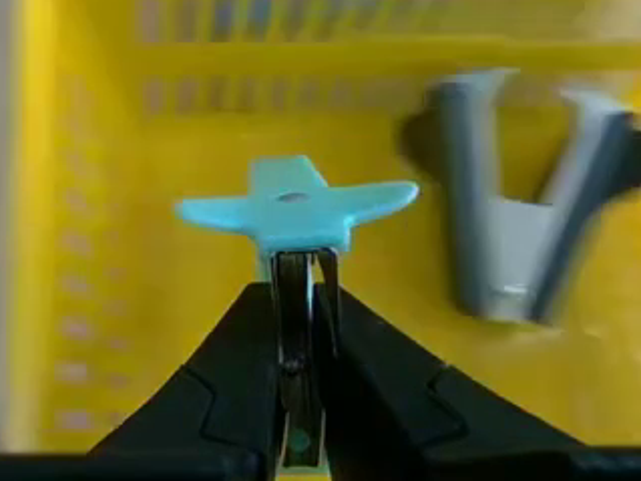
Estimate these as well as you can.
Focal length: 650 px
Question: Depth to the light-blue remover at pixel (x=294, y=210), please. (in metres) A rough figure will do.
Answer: 0.11 m

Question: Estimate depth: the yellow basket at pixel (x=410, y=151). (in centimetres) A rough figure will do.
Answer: 16 cm

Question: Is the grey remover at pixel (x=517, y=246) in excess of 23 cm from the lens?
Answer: nope

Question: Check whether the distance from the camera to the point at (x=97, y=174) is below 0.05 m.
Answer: nope

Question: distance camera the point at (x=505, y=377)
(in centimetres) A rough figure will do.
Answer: 16 cm

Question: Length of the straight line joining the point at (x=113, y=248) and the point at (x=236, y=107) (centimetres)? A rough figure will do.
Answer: 4 cm

